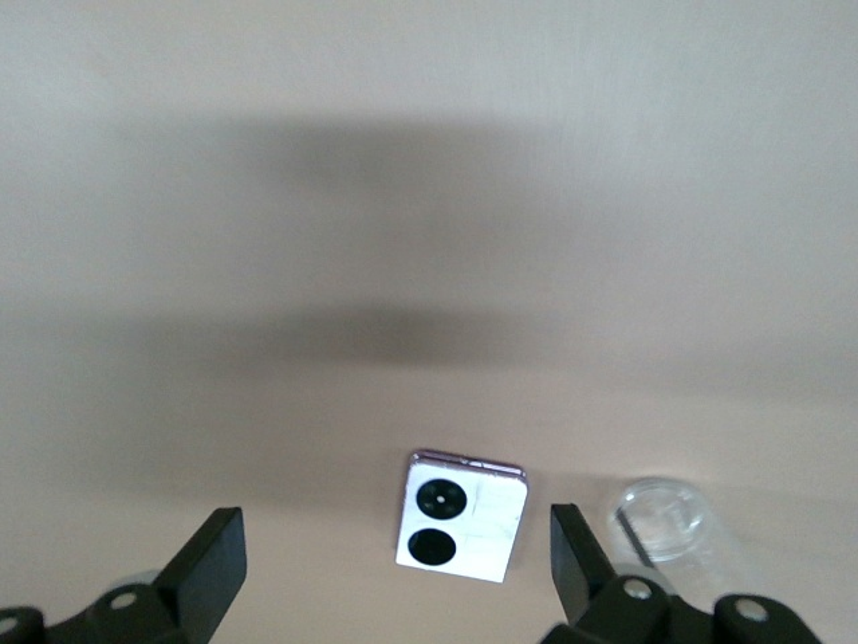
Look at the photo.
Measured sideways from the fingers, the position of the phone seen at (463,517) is 0.032 m to the right.
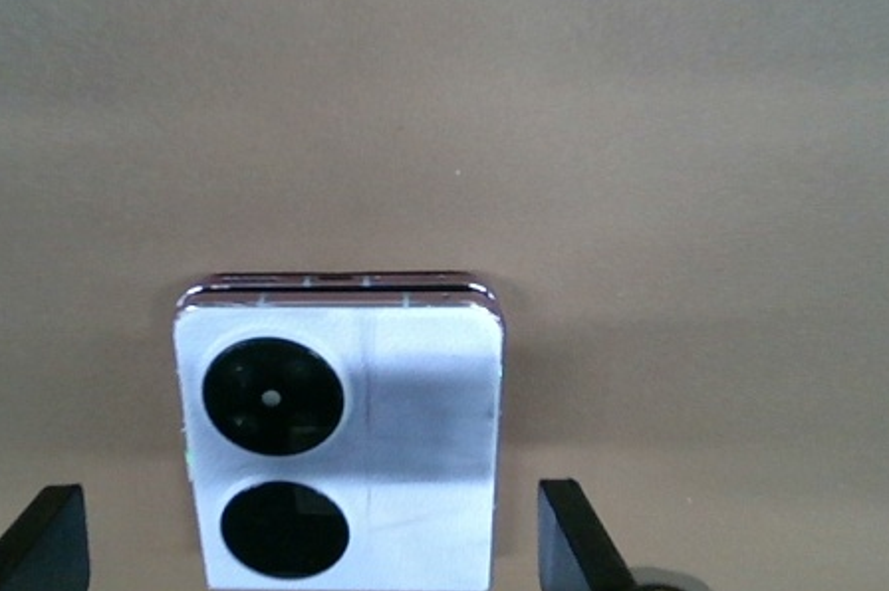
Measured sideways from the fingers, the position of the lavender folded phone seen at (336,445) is 0.005 m to the right.
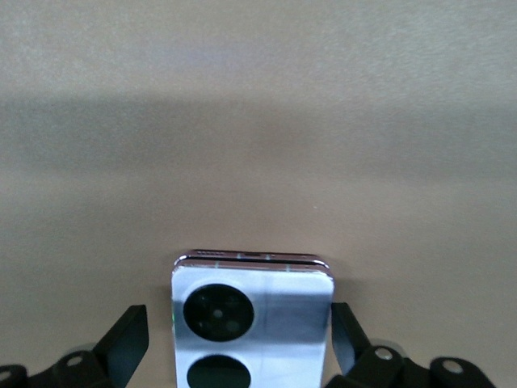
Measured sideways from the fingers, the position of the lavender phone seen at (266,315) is 0.014 m to the right.
